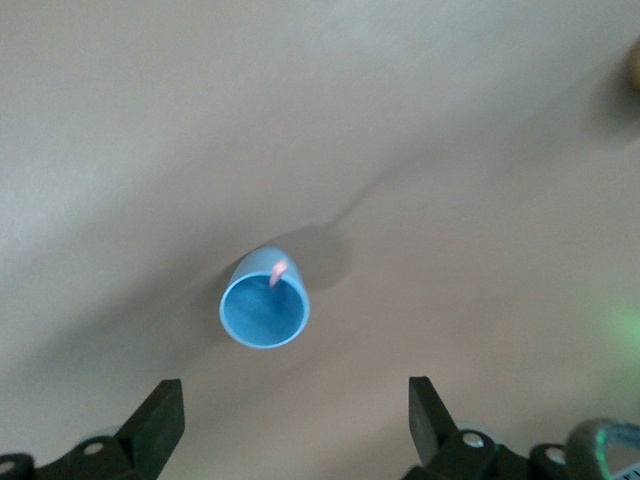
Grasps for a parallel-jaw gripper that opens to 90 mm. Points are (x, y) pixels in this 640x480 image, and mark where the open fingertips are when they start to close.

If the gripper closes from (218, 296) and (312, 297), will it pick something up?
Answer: Yes

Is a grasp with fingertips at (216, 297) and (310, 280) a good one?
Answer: Yes

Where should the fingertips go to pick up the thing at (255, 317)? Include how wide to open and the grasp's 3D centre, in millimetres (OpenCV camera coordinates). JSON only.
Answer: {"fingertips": [[218, 295], [312, 298]], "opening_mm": 90, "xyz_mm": [-54, 53, 374]}

